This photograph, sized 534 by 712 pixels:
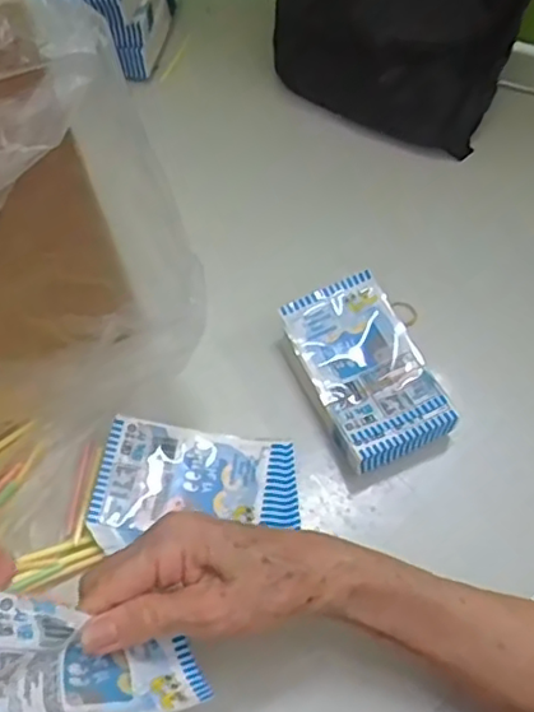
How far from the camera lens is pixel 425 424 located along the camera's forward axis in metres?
0.430

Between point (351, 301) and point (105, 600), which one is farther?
point (351, 301)

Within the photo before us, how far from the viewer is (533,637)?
344 millimetres

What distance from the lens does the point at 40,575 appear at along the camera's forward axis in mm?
416

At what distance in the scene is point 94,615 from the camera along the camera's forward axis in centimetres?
32.3

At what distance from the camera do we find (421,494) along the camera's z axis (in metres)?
0.450

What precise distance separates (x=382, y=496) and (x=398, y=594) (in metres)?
0.102

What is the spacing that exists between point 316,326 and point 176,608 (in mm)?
204

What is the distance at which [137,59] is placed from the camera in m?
0.586

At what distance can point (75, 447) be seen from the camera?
0.444 metres

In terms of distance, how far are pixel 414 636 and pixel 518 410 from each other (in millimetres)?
598

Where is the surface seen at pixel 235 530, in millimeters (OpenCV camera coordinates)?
(-14, 80, 333)

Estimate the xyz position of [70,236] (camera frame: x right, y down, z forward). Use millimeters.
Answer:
(-89, -54, 335)

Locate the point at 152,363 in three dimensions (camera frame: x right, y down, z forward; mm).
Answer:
(-65, 4, 421)

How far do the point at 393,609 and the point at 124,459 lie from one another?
18.5 cm

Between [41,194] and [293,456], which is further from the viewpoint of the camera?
[293,456]

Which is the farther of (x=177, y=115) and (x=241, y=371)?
(x=177, y=115)

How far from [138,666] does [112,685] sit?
0.014 m

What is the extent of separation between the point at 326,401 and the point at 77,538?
16.5cm

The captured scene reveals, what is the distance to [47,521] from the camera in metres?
0.430

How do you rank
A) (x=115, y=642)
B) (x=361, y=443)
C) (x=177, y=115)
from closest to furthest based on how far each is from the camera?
(x=115, y=642), (x=361, y=443), (x=177, y=115)

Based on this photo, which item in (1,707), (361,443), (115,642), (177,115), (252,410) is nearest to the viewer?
(1,707)

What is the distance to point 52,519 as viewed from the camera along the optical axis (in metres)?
0.431
